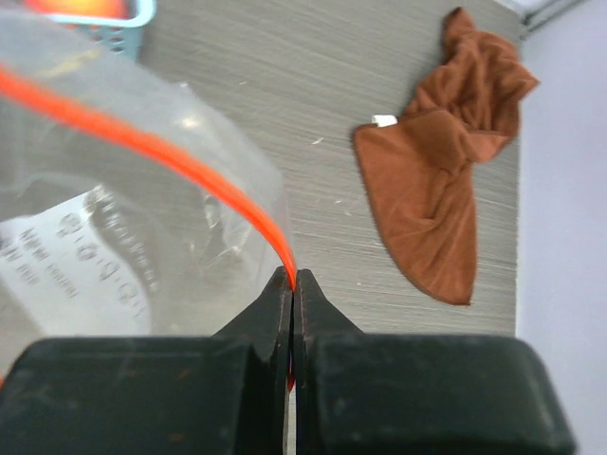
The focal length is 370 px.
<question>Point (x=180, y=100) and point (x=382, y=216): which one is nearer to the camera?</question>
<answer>point (x=180, y=100)</answer>
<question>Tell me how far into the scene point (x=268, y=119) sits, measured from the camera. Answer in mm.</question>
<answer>405</answer>
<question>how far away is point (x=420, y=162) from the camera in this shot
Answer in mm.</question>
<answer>468</answer>
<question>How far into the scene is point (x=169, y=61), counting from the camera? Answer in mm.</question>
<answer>370</answer>
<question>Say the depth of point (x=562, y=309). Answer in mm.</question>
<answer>507</answer>
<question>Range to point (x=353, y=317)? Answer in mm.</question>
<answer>418</answer>
